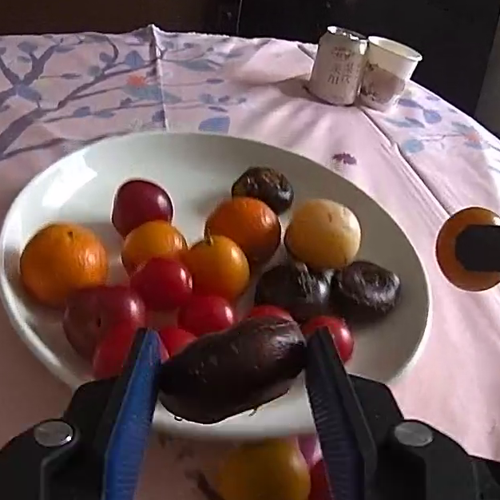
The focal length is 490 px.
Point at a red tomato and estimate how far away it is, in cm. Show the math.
Location: (164, 284)
Edges: (144, 262), (181, 303)
Span in the image = √((181 - 144)² + (303 - 262)²) = 55 px
True span ≈ 2.8 cm
Depth = focal length · true span / span in the image = 490 · 2.8 / 55 = 24.9 cm
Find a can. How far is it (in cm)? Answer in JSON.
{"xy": [342, 49], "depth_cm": 57.1}
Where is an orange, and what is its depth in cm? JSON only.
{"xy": [62, 259], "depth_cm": 23.5}
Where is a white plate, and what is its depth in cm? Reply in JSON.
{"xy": [196, 168], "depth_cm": 37.9}
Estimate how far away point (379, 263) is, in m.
0.320
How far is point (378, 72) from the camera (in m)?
0.595
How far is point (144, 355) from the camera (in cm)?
11.1
